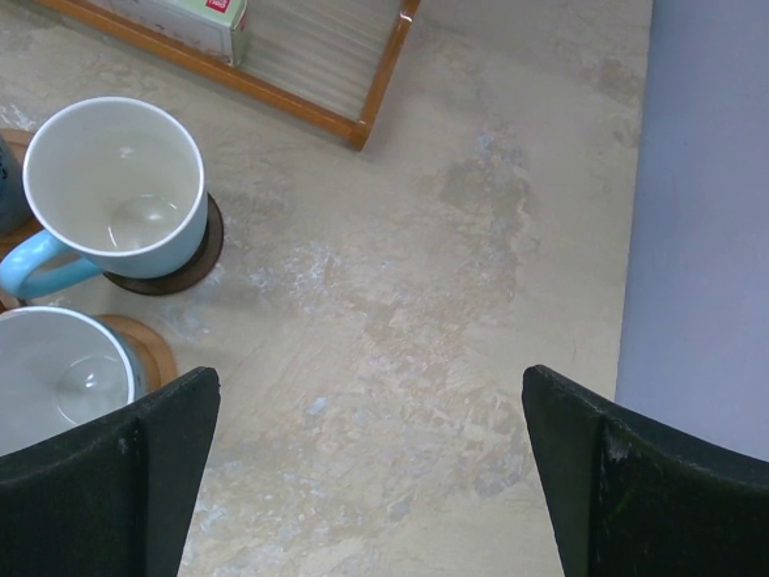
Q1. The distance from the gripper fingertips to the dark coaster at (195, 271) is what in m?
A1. 0.246

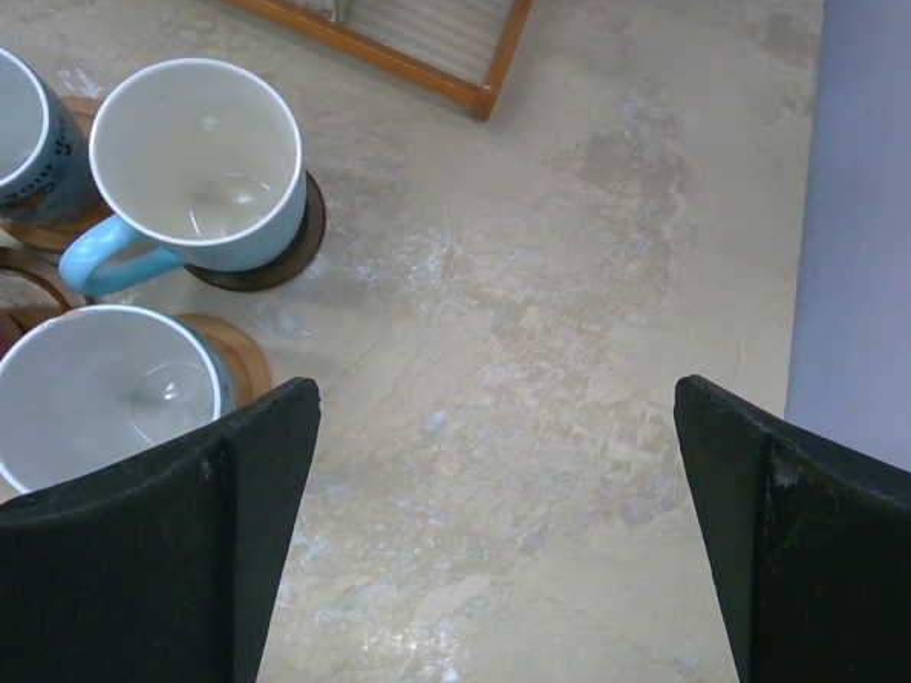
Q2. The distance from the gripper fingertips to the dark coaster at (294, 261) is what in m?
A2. 0.245

